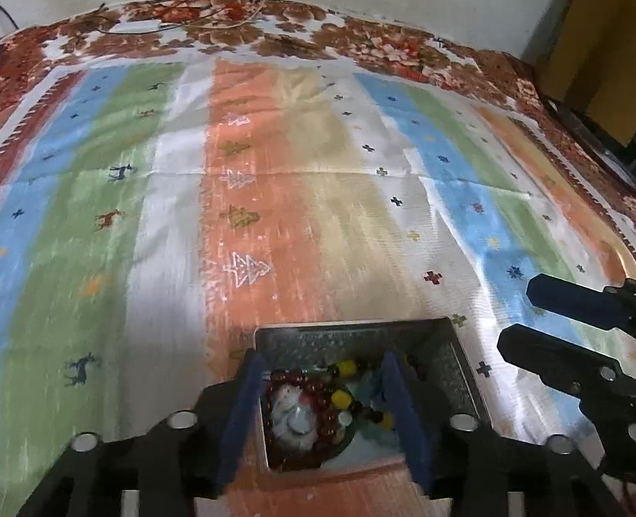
Q1. Is point <425, 320> nearer the camera than point <518, 35>, or is it the reverse?
[A] point <425, 320>
[B] point <518, 35>
A1. [A] point <425, 320>

Q2. Which lies at the greater depth: point <112, 215> or point <370, 76>?
[A] point <112, 215>
[B] point <370, 76>
A2. [B] point <370, 76>

Q3. Is it point <163, 133> or point <119, 236> that's closer to the camera?
[A] point <163, 133>
[B] point <119, 236>
A3. [B] point <119, 236>

Q4. What is the Euclidean distance between point <425, 320> and point <319, 431>?
[A] 10.8 cm
[B] 19.6 cm
[C] 35.4 cm
A4. [A] 10.8 cm

Q5. Can you estimate how far point <112, 215> is from point <119, 236>?
[A] 6.3 cm
[B] 11.6 cm
[C] 3.5 cm
A5. [C] 3.5 cm

Q6. Give me the range from the camera to point <319, 431>.
[A] 11.3 cm
[B] 21.9 cm
[C] 5.8 cm
A6. [B] 21.9 cm

